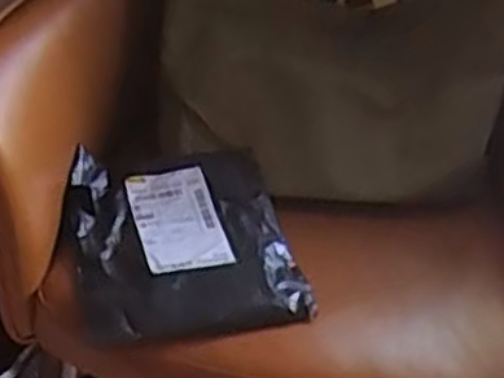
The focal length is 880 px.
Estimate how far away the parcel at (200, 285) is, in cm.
78.7
